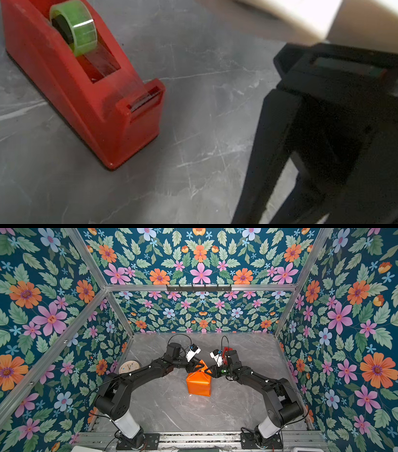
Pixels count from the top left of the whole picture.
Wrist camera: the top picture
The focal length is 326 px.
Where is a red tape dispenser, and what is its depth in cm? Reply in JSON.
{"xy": [80, 69], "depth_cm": 25.0}
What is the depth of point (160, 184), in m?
0.28
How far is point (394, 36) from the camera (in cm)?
9.7
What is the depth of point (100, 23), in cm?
27.1
